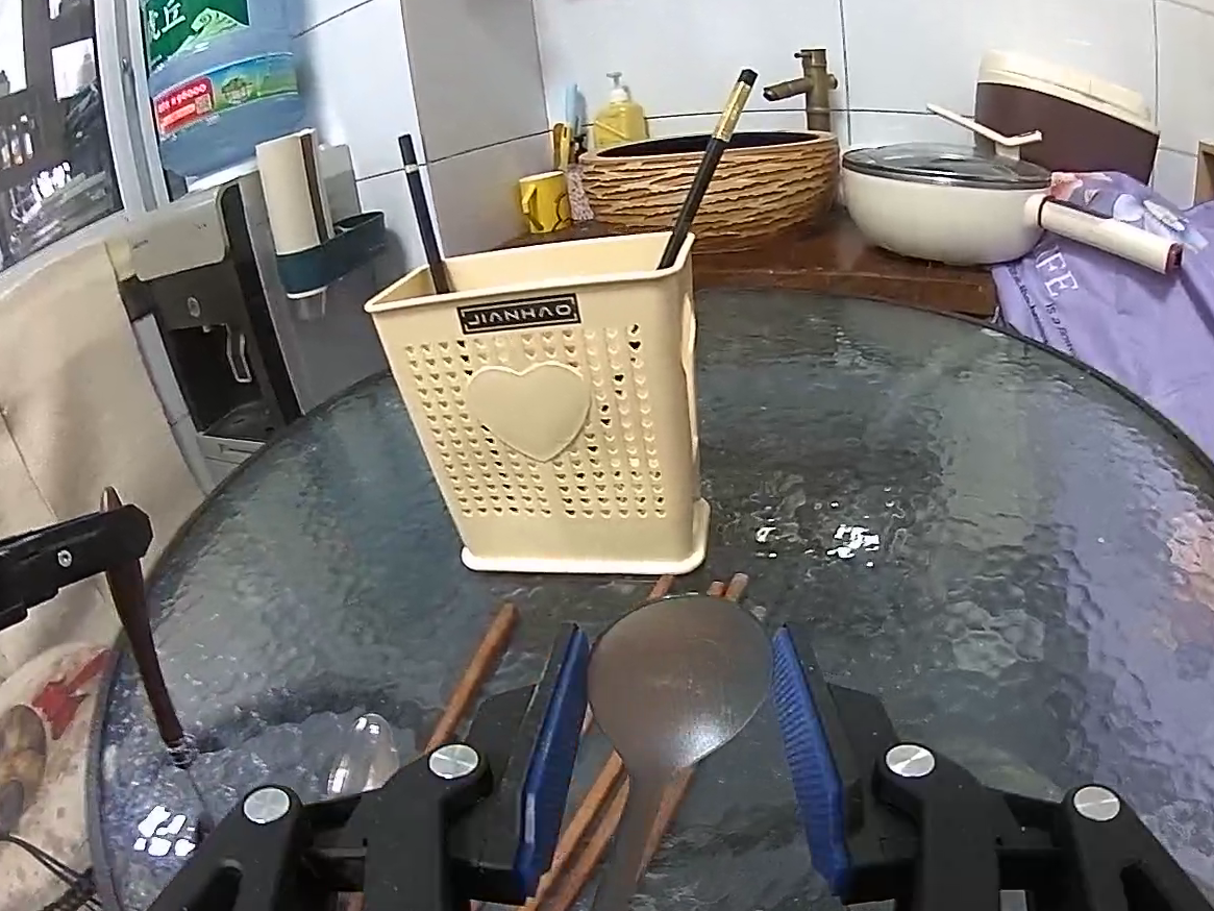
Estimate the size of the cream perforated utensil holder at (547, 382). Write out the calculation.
Real size ≈ 16.9 cm
Edges: (527, 247), (547, 571)
Size in the image = sqrt((547 - 527)^2 + (571 - 247)^2) = 325 px
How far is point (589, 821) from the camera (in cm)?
20.9
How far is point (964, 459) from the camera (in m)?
0.382
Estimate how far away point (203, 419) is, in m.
0.925
